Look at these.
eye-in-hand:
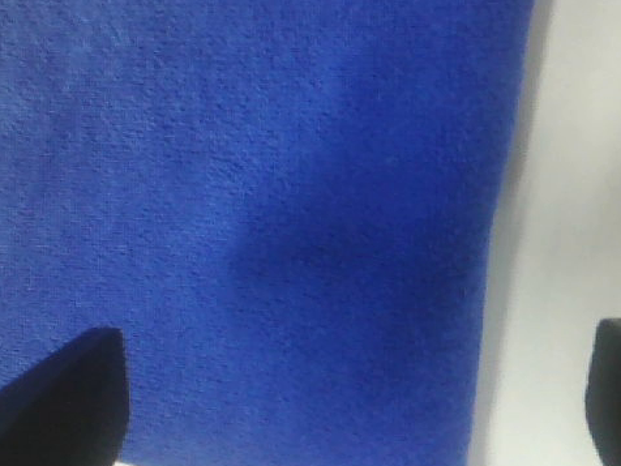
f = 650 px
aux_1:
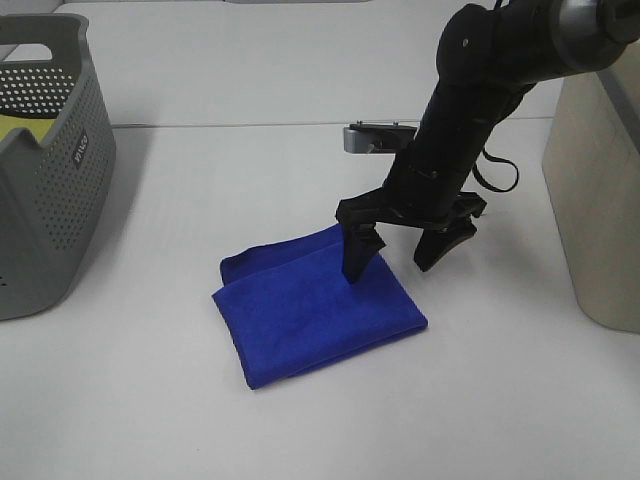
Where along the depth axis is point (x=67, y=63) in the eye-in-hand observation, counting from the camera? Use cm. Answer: 14.7
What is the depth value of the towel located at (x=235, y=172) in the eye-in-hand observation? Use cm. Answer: 14.2
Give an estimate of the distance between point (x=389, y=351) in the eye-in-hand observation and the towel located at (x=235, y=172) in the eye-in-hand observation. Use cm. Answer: 5.1
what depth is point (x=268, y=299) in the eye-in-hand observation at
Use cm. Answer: 14.9
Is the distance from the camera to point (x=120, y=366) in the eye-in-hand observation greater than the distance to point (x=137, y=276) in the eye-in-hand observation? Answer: no
